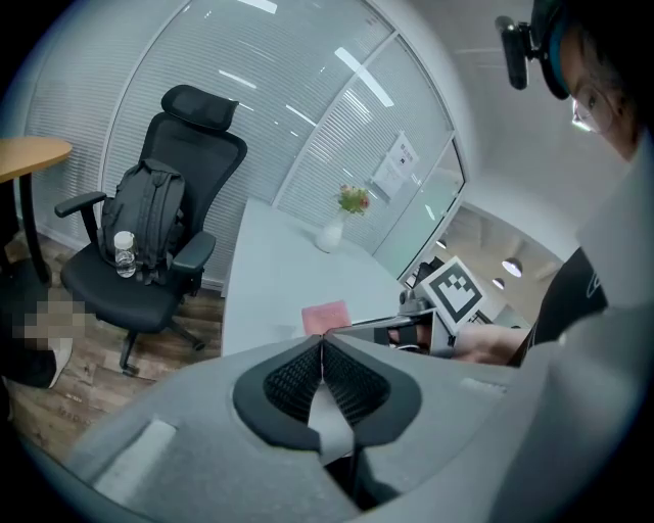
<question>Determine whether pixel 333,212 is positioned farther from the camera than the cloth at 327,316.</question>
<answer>Yes</answer>
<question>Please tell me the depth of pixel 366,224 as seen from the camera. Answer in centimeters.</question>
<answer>Approximately 130.9 cm</answer>
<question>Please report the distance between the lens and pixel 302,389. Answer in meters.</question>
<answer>Approximately 0.075 m</answer>
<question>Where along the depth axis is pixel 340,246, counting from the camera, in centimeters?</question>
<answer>Approximately 95.7 cm</answer>
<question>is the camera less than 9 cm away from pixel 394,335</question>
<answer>No</answer>
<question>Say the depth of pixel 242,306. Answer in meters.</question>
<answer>Approximately 0.223 m</answer>
